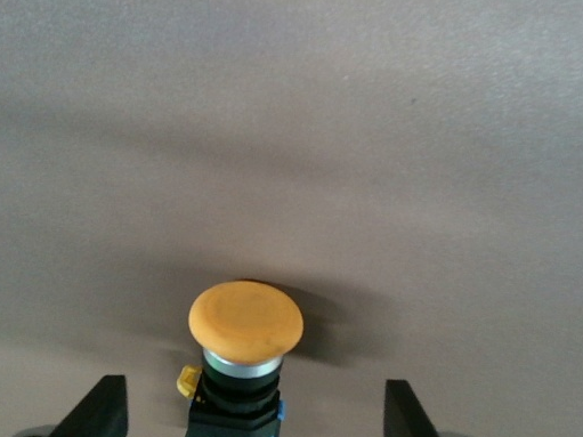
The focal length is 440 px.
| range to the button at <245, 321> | 0.145 m |
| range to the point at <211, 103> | 0.143 m |
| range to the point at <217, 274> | 0.166 m |
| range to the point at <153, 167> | 0.152 m |
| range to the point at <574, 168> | 0.146 m |
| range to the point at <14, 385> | 0.191 m |
